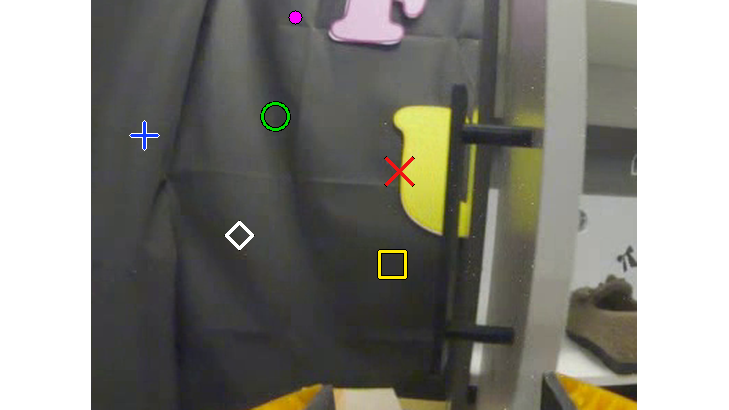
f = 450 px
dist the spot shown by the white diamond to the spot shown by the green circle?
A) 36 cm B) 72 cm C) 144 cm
A
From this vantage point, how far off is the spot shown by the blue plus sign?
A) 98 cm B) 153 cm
A
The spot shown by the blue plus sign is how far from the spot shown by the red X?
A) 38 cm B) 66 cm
B
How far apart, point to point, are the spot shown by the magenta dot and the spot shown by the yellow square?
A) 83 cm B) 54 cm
A
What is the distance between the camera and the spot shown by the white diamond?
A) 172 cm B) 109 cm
B
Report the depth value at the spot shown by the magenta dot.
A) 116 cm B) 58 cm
A
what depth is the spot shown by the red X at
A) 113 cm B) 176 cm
A
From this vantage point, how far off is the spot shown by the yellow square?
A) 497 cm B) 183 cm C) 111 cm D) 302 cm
C
